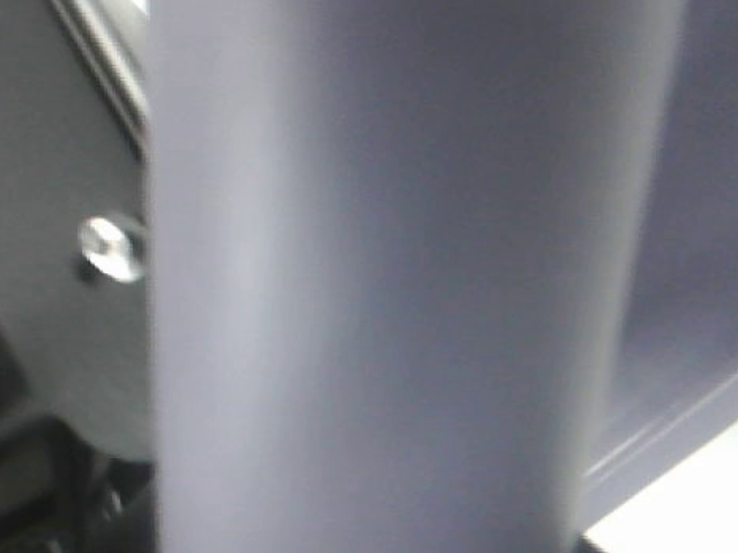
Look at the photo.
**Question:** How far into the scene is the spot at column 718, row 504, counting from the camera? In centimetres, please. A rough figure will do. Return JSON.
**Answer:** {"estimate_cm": 18}

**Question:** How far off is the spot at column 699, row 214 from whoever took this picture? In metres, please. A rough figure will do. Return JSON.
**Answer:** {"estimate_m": 0.17}

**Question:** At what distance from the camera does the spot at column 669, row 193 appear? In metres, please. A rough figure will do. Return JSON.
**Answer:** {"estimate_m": 0.17}

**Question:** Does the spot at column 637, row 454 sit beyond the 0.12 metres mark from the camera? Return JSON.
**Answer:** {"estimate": true}

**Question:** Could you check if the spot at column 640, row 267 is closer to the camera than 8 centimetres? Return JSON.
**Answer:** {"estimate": false}

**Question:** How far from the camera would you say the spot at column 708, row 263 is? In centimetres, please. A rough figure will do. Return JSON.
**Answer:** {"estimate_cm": 17}

